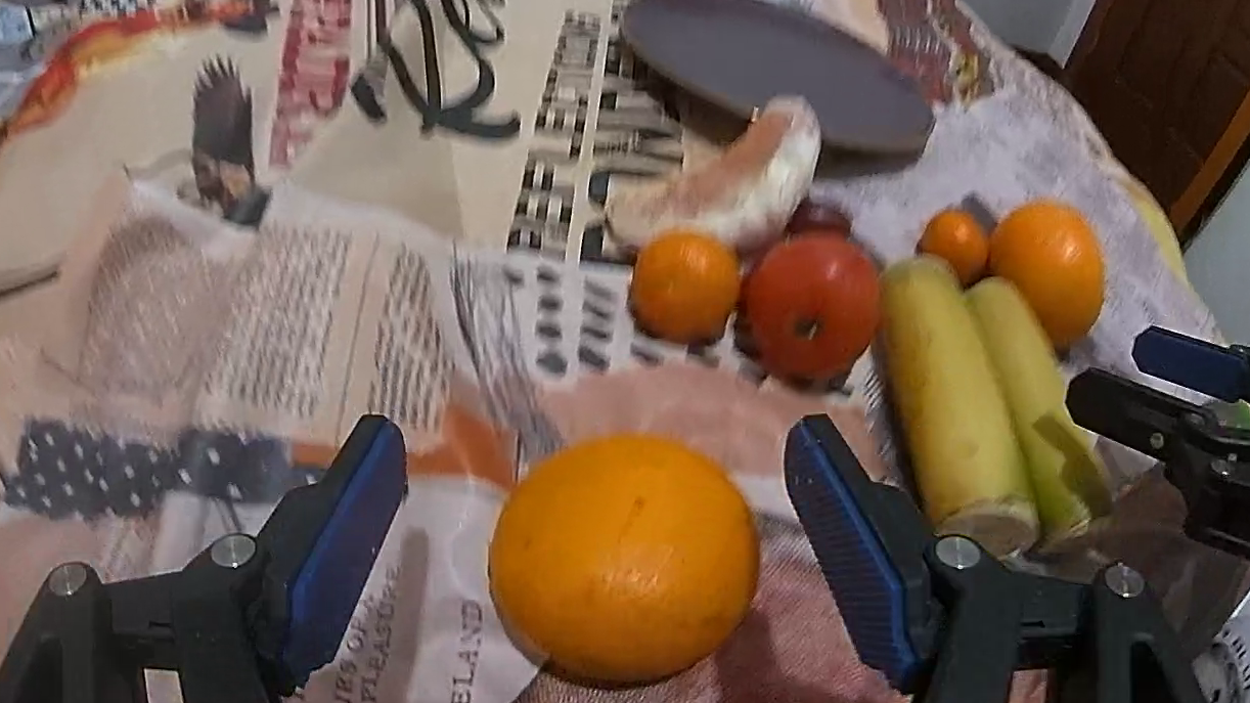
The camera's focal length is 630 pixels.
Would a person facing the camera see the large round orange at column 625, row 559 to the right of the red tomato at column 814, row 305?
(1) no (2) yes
2
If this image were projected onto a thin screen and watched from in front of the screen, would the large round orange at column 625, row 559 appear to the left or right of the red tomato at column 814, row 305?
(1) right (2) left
2
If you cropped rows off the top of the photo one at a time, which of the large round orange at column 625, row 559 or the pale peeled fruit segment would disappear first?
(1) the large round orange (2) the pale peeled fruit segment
2
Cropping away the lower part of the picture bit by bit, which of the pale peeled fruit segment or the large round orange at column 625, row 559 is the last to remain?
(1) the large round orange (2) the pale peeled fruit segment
2
